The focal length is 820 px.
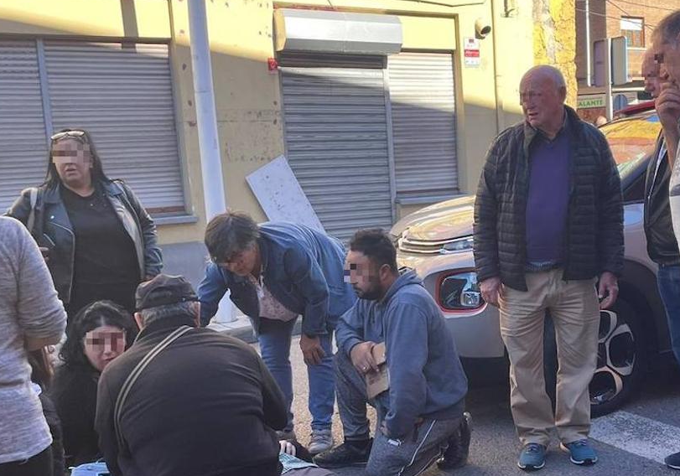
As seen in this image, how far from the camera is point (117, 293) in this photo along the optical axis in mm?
4356

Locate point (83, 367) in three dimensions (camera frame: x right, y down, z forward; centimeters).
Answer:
(-113, 57, 368)

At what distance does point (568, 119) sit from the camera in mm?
4036

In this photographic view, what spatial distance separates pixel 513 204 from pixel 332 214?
7017 mm

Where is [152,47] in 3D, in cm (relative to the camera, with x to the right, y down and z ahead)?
(-216, -220, 968)

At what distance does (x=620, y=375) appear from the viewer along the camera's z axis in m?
4.63

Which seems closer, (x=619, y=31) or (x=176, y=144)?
(x=176, y=144)

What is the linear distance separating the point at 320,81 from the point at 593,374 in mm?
7394

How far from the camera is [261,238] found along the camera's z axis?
4.19 m

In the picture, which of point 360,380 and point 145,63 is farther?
point 145,63

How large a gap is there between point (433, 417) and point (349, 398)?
1.80 feet

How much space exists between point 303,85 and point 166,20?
189 centimetres

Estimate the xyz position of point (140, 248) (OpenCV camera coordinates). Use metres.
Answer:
(-1.05, 0.06, 4.40)

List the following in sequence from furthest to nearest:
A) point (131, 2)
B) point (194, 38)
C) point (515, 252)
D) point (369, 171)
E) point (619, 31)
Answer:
point (619, 31) > point (369, 171) > point (131, 2) > point (194, 38) > point (515, 252)

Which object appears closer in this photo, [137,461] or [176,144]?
[137,461]

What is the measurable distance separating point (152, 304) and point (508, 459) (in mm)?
2126

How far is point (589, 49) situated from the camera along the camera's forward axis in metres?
29.7

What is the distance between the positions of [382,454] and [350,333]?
670 mm

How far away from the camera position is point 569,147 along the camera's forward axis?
398 centimetres

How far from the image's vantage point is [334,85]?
10.9 meters

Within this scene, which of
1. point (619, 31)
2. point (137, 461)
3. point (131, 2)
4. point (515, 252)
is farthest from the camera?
point (619, 31)

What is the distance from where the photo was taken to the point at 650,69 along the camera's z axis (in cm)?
333

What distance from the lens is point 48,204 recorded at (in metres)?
4.19
